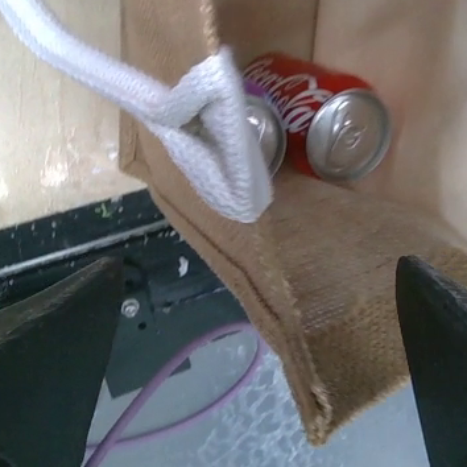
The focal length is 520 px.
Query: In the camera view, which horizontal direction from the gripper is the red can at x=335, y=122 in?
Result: Right
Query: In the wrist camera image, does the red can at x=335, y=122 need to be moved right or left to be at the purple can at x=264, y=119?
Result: Left
